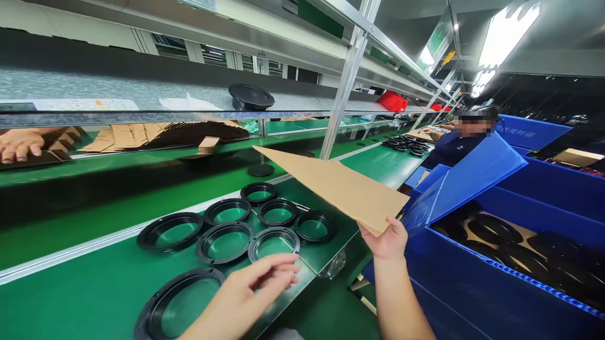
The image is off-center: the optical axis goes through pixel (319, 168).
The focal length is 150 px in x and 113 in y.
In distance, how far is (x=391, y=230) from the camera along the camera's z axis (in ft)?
1.071

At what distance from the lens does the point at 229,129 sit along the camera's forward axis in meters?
1.016

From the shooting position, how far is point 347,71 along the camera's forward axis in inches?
21.44

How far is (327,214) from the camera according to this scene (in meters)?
0.480

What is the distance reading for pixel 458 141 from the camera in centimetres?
123.2

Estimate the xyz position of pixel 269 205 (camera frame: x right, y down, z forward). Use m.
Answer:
(-0.164, 0.161, 0.499)

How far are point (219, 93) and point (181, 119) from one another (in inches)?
7.61

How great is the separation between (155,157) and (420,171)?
1.684m

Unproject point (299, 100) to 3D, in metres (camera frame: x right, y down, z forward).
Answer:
(-0.084, -0.395, 0.655)

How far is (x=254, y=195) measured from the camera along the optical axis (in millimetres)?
578

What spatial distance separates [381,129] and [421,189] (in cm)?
324.4

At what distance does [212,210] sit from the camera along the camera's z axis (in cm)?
44.8

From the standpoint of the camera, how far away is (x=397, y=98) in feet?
3.965

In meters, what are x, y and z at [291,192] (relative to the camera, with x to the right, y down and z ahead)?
(-0.110, 0.127, 0.592)

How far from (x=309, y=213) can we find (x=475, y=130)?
1.309 meters

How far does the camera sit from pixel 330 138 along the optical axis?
29.30 inches
